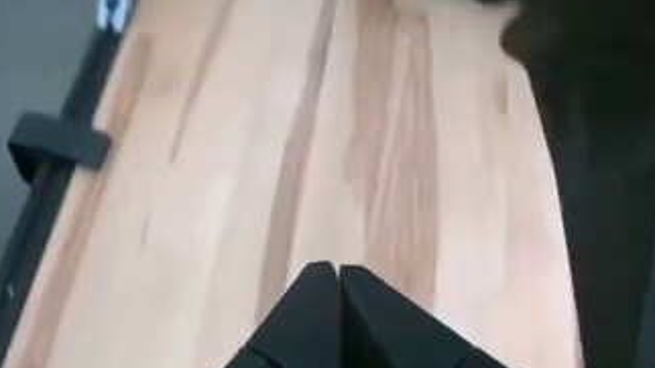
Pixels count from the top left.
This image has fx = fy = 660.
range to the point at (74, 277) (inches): 14.6
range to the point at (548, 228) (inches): 17.5
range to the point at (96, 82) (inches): 17.0
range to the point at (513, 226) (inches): 17.3
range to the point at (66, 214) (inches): 15.3
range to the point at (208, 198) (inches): 16.1
